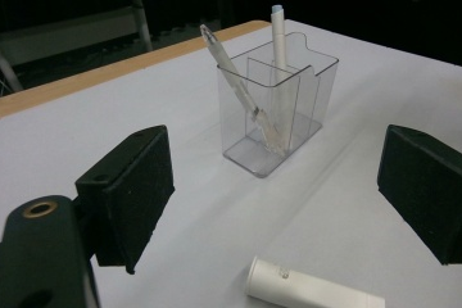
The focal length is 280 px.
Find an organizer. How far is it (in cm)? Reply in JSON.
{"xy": [289, 93], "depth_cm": 23.9}
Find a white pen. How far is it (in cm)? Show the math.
Position in the image: (259, 117)
Edge pixels: (203, 24), (280, 154)
Size in the image = sqrt((280 - 203)^2 + (154 - 24)^2) = 151 px
Physical size ≈ 13.6 cm
Distance = focal length * physical size / size in the image = 280 * 13.6 / 151 = 25.2 cm
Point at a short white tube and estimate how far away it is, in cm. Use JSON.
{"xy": [284, 286], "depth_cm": 17.9}
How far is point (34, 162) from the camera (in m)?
0.286
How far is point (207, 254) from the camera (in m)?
0.217
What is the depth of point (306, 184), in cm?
27.8
